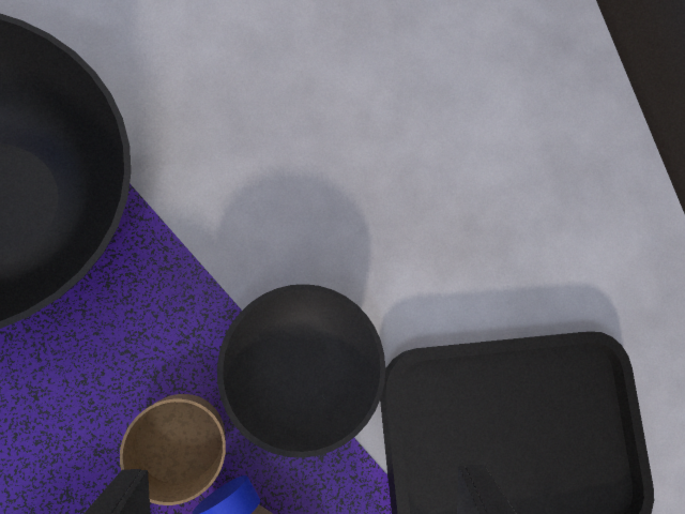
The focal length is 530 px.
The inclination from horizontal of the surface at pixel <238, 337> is 62 deg.
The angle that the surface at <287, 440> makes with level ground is 61 deg.
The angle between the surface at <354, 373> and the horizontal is 47 deg.
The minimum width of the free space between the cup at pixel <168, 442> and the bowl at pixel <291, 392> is 0.4 centimetres.
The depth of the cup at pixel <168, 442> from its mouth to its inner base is 3.6 centimetres.
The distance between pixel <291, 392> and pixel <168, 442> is 6.9 centimetres.
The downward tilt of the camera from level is 74 deg.
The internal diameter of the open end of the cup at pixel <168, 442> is 4.5 centimetres.
